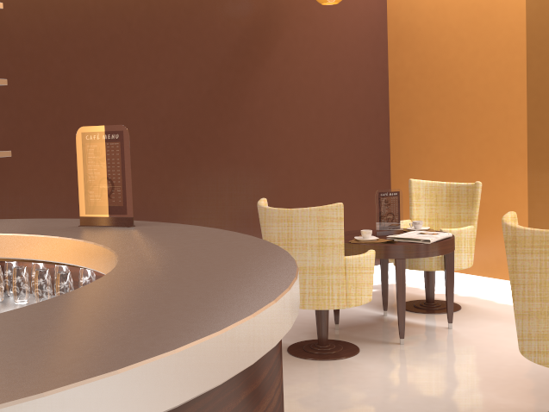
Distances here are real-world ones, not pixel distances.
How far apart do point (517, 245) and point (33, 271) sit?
217 centimetres

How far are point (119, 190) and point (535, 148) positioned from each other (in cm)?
443

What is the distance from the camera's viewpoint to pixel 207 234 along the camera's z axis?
275 cm

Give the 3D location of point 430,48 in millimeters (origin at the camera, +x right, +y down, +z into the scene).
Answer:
(1447, -1468, 7232)

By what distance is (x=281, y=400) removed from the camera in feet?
6.51

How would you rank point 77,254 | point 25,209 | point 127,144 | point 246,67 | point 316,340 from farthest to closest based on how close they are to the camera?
point 246,67
point 316,340
point 25,209
point 127,144
point 77,254

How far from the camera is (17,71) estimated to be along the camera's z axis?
15.6 ft

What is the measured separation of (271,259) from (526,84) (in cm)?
493

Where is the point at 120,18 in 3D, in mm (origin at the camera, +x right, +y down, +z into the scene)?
(-1128, -1372, 5493)

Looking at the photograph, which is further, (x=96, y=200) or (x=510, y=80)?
(x=510, y=80)

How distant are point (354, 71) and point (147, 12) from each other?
2401mm

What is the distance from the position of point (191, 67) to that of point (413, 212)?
87.5 inches

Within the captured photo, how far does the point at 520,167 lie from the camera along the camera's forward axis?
662cm

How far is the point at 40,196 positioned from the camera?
195 inches

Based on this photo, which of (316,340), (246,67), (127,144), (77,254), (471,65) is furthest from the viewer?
(471,65)

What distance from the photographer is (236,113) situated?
643 cm

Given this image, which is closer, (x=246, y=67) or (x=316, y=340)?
(x=316, y=340)

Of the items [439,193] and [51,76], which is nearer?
[51,76]

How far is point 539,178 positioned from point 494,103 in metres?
0.77

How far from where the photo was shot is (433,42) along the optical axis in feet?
23.6

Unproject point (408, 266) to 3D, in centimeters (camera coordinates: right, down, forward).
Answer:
(104, 47, 608)

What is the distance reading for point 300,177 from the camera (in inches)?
275

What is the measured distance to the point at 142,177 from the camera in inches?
225
